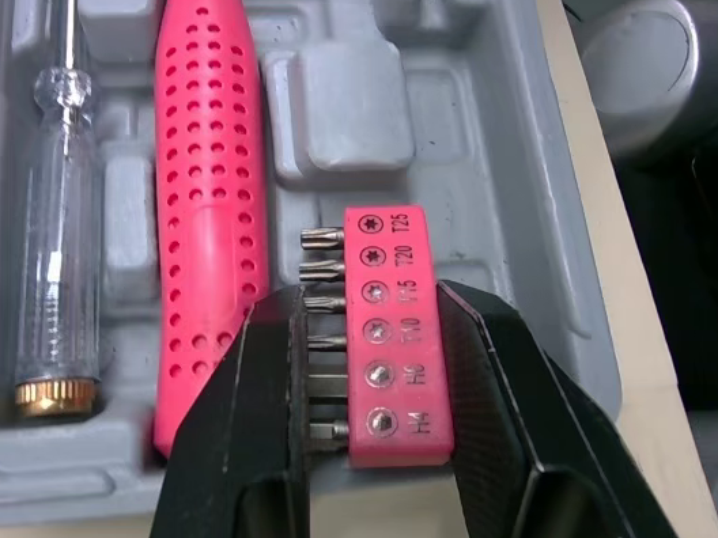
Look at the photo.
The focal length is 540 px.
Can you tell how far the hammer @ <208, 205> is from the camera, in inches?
Somewhere near 3.9 inches.
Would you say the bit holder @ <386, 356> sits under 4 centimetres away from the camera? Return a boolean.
False
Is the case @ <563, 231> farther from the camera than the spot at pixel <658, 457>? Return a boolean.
False
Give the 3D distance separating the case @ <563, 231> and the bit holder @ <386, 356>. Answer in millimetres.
About 45 millimetres apart.
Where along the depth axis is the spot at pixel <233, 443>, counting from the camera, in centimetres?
It's roughly 6.0 centimetres from the lens.
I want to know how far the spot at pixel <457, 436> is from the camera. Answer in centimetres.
Looks like 8.1 centimetres.
